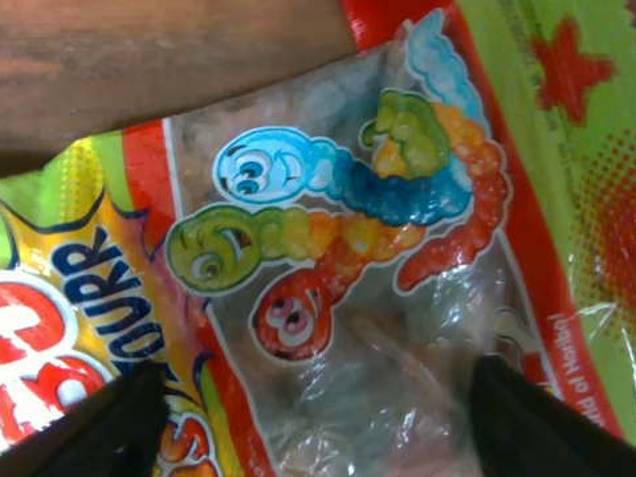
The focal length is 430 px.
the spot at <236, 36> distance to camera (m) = 0.101
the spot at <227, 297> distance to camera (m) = 0.089
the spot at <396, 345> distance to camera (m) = 0.092
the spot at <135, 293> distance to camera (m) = 0.088
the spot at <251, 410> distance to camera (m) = 0.091
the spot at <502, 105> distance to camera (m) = 0.097
